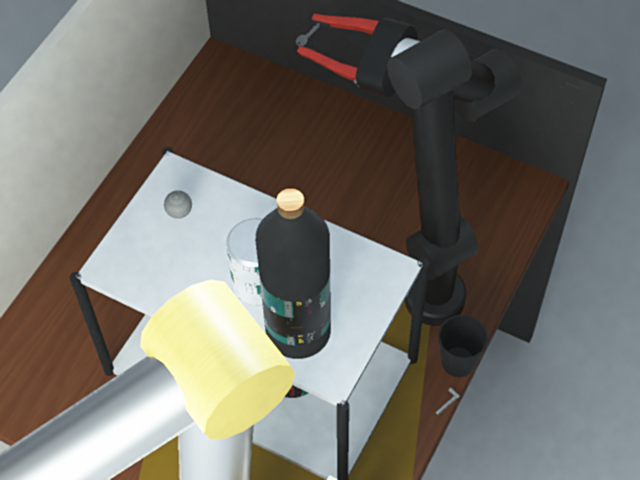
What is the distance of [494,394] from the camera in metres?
2.565

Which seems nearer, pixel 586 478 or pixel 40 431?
pixel 40 431

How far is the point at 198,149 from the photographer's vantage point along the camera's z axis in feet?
7.092

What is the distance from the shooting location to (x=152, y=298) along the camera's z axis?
5.458ft

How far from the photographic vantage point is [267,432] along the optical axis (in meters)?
1.864

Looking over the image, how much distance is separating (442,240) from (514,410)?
856 millimetres

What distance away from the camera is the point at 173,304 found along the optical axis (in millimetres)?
1158

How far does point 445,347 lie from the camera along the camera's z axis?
1.925 meters

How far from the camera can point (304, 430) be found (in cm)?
186.5

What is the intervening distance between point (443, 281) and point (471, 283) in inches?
5.46

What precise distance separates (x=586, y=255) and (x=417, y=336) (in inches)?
39.37

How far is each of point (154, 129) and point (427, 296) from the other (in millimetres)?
601

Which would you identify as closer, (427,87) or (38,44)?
(427,87)

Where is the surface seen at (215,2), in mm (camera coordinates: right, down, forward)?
(-188, -428, 2208)

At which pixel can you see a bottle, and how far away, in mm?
(295, 277), 1431 mm

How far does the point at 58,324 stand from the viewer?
198.0cm

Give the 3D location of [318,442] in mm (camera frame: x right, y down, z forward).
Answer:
(-2, 306, 1854)

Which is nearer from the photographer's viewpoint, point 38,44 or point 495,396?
point 495,396
